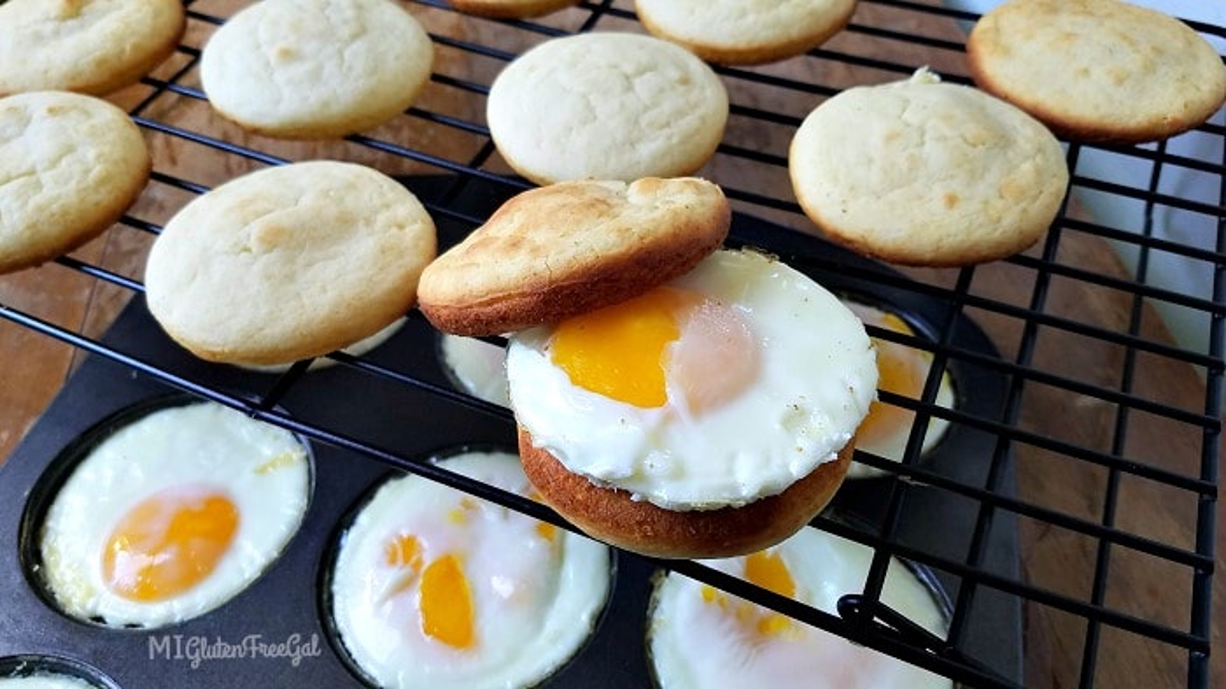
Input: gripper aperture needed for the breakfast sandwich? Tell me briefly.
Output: Best guess: 0.111 meters.
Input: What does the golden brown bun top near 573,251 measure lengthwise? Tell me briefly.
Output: Probably 0.083 meters.
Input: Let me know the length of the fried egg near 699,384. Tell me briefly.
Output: Probably 0.090 meters.
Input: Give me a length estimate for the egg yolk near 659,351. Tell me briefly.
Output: My estimate is 0.052 meters.
